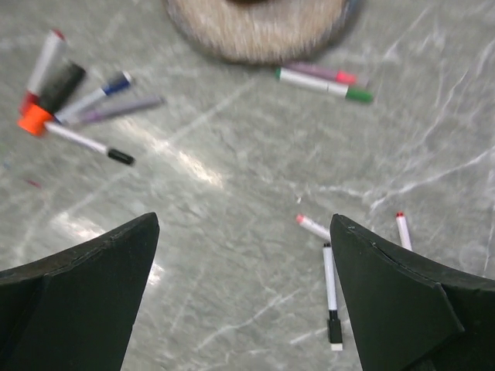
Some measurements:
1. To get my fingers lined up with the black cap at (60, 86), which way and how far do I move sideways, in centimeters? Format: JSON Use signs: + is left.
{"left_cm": 24.2}
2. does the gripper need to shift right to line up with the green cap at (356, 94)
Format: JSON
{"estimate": true}
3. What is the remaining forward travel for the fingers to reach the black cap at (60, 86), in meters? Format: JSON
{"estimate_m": 0.257}
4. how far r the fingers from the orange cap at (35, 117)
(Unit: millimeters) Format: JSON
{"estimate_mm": 362}
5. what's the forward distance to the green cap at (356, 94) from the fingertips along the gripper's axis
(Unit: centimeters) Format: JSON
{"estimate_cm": 24.8}
